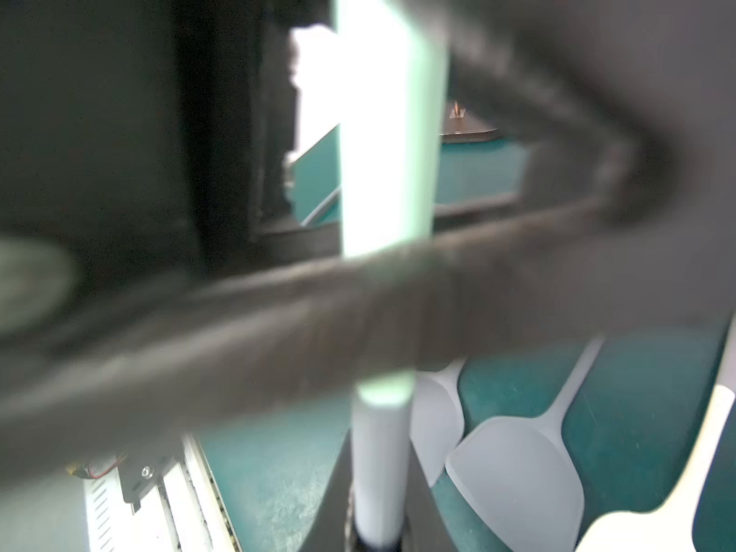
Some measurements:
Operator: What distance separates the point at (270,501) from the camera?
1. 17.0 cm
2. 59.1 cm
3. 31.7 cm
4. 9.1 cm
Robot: 3
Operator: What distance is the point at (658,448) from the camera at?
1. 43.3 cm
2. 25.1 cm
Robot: 2
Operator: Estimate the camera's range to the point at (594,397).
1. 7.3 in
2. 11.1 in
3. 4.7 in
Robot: 2
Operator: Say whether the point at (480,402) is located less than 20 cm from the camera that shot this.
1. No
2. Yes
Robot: 1
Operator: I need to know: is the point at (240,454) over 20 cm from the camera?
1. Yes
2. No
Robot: 1
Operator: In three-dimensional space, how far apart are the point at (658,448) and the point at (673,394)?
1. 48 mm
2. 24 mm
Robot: 1
